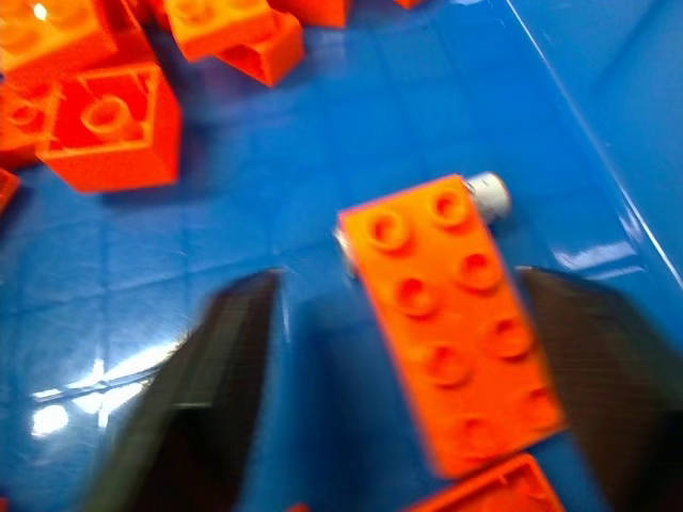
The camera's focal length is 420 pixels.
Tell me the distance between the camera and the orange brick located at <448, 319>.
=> 9.3 centimeters.
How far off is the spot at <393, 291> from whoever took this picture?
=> 9.4 centimeters.
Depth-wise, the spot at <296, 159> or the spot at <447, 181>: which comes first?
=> The spot at <447, 181>.
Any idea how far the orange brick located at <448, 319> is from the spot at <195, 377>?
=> 5.4 centimeters.
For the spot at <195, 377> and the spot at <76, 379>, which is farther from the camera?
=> The spot at <76, 379>.
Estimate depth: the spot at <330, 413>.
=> 10.1 centimeters.
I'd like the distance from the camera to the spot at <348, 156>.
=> 13.3 centimeters.
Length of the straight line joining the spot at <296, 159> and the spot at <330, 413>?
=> 7.6 centimeters.
